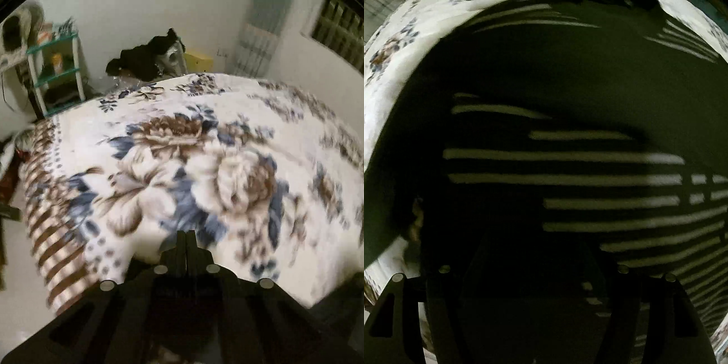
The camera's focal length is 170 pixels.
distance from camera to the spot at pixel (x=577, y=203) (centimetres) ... 11.5
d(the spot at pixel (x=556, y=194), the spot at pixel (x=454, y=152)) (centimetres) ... 7.9
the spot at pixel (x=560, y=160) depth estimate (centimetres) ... 11.8
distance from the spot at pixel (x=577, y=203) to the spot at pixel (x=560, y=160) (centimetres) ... 3.1
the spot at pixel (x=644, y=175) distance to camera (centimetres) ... 11.7
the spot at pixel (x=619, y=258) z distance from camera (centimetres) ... 11.2
